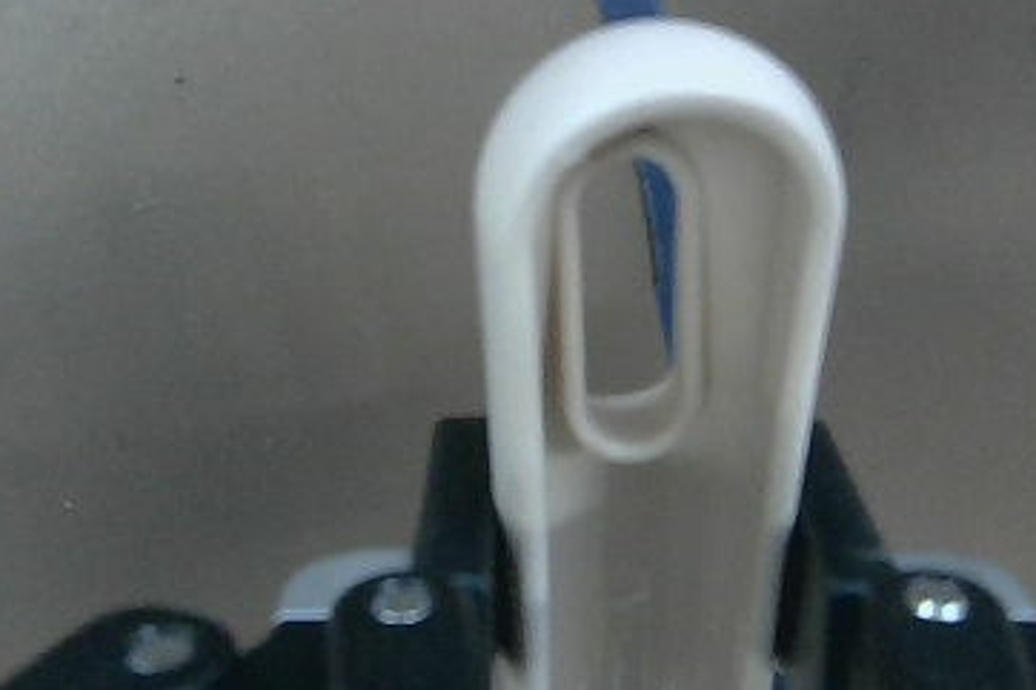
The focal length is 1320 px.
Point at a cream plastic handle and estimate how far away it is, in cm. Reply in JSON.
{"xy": [648, 502], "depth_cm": 15.4}
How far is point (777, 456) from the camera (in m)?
0.136
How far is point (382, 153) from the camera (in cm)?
21.8
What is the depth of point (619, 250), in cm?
21.9
